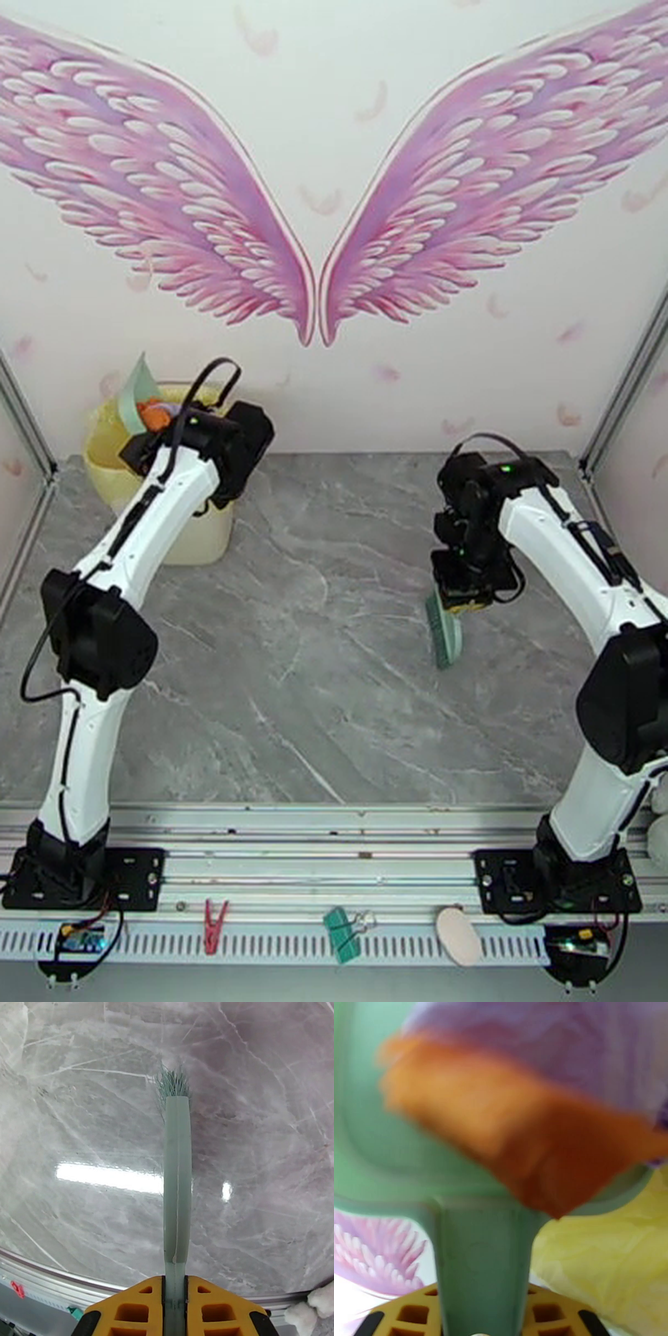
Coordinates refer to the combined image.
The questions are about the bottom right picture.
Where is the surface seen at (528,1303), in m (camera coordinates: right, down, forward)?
(0.010, 0.046, 0.069)

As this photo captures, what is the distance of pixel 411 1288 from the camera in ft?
1.293

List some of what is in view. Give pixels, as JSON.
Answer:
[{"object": "dustpan", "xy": [361, 1140]}]

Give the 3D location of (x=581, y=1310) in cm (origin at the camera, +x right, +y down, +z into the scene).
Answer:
(2.8, 4.7, 6.3)

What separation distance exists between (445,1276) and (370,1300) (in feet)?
1.506

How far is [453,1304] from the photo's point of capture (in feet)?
0.192

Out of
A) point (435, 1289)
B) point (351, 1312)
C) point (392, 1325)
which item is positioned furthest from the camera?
point (351, 1312)

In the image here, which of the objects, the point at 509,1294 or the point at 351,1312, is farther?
the point at 351,1312

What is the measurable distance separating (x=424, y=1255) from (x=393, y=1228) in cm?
8.1

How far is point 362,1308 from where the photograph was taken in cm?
34.8

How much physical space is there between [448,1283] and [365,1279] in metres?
0.435

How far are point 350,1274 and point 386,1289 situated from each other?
0.081 metres

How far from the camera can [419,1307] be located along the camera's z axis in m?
0.067

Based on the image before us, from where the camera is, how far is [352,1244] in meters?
0.353

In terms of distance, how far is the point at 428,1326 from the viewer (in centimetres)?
5.5

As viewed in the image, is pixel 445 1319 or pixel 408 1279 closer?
pixel 445 1319

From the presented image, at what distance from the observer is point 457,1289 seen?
5.9 centimetres

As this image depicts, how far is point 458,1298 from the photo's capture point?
59 mm
